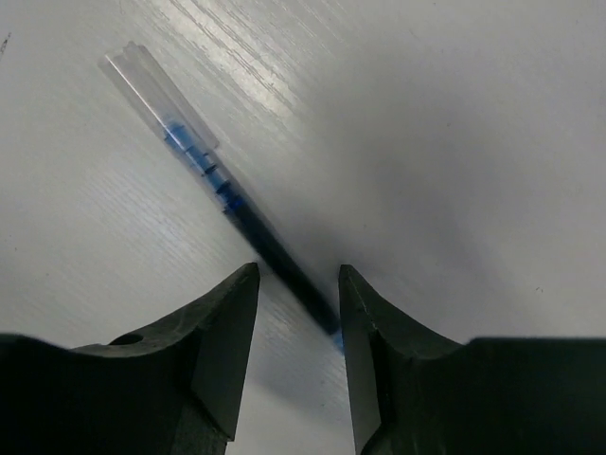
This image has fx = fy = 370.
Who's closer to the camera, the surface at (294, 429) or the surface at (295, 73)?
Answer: the surface at (295, 73)
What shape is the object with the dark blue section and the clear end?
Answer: It is long, thin and straight, like a stick.
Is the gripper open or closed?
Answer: It is open.
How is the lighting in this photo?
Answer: The lighting is dim, with a soft sheen on part of the pale surface.
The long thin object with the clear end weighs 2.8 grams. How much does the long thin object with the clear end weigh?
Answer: It weighs 2.8 grams.
